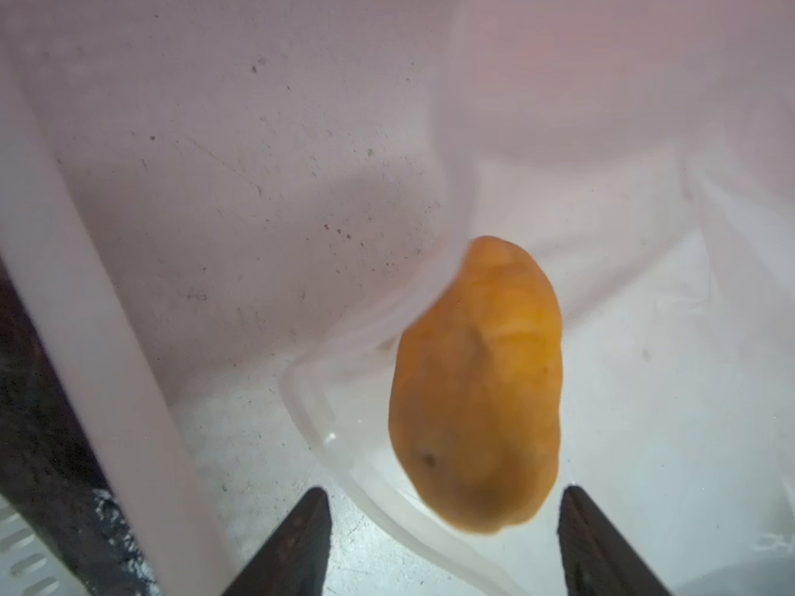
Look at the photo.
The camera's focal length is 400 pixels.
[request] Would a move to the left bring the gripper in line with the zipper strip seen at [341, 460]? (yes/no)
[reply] Yes
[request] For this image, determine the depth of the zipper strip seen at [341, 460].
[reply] Around 19.0 cm
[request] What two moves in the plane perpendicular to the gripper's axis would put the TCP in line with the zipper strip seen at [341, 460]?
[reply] Left by 4.8 cm, then down by 6.8 cm
